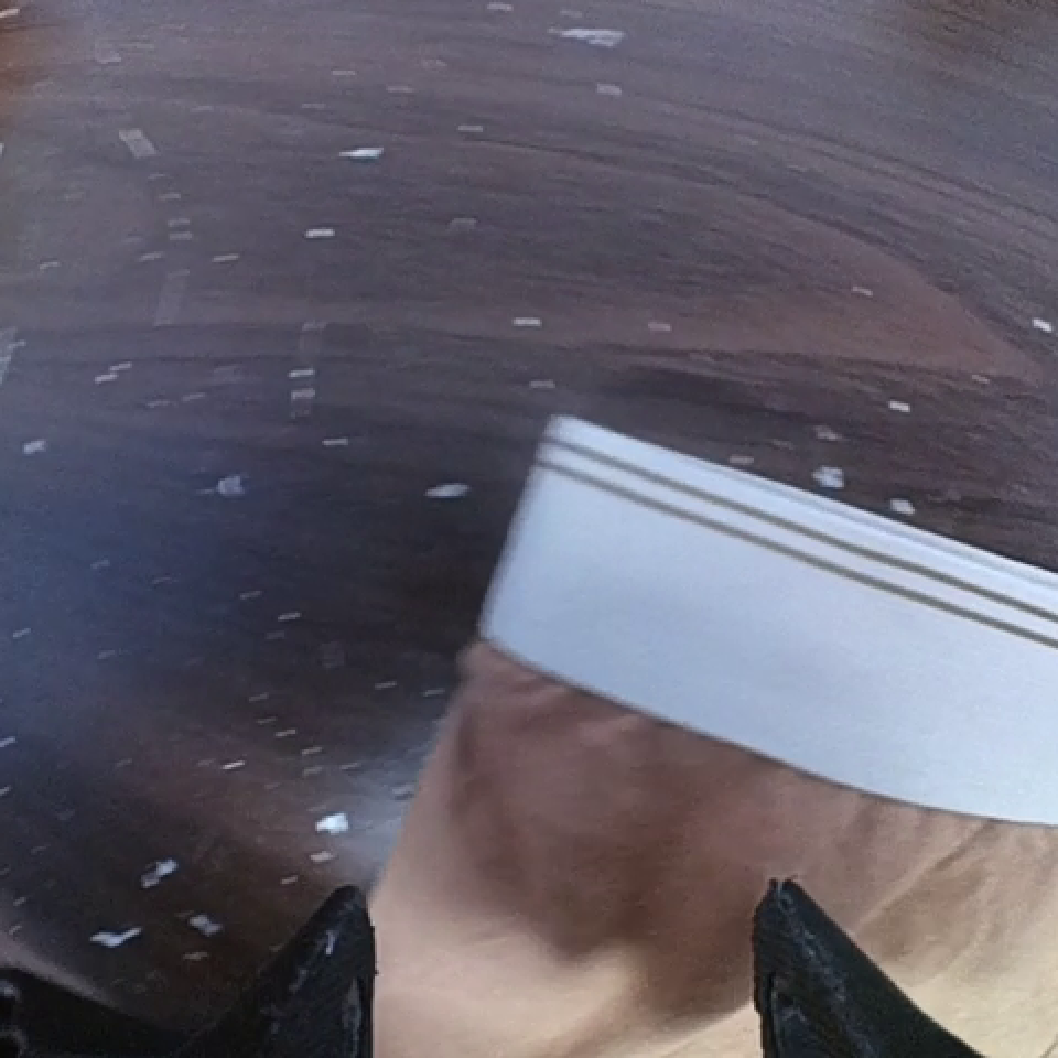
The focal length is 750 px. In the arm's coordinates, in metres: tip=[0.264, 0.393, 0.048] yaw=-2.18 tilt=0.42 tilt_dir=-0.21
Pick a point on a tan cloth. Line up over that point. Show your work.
Tan cloth: at (589, 849)
Where the gripper would land: (591, 839)
Error right in the picture ≈ 0.000 m
Error up in the picture ≈ -0.003 m
Picture right, in the arm's axes = (cos(yaw), sin(yaw)) = (cos(-2.18), sin(-2.18)) = (-0.572, -0.820)
Picture up, in the arm's axes = (-sin(yaw), cos(yaw)) = (0.820, -0.572)
Move = error right · picture right + error up · picture up = 0.000 · (-0.572, -0.820) + (-0.003) · (0.820, -0.572) = (-0.002, 0.002) m
Goal = tip + move = (0.264, 0.393) + (-0.002, 0.002) = (0.262, 0.395) m
Length of the move = √((-0.002)² + 0.002²) = 0.003 m
Already lined up (within 0.02 m)? 0.003 < 0.02, so yes
